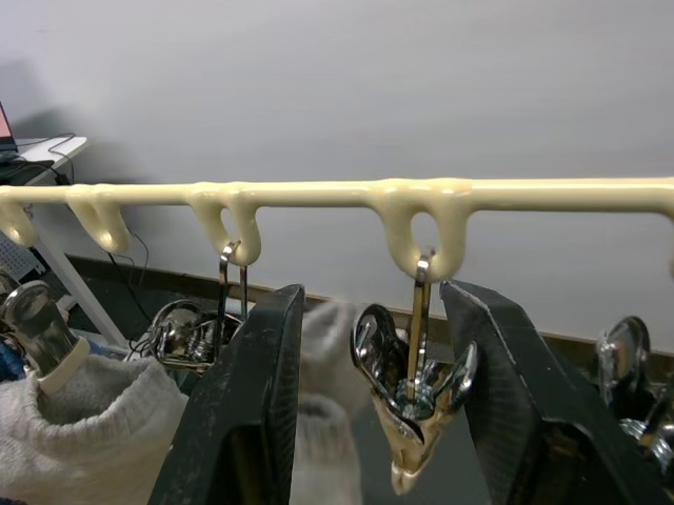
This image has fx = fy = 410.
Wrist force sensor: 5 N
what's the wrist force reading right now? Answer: The wrist force sensor reads 5 N.
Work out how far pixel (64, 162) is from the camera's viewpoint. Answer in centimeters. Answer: 88.6 centimetres
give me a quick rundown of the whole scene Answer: A cream-coated rail with loops runs across the view in front of a plain pale wall, with shiny metal clips hanging from it. Black gripper jaws are around one of the clips, and pale knitted fabric is visible to the left and behind. A white table with a dark device and some cables is at the far left.
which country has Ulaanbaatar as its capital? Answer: Ulaanbaatar is the capital of Mongolia.
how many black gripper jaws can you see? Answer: Two
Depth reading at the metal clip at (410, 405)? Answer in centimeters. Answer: 9.1 centimetres
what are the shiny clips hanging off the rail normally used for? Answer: Gripping and hanging items
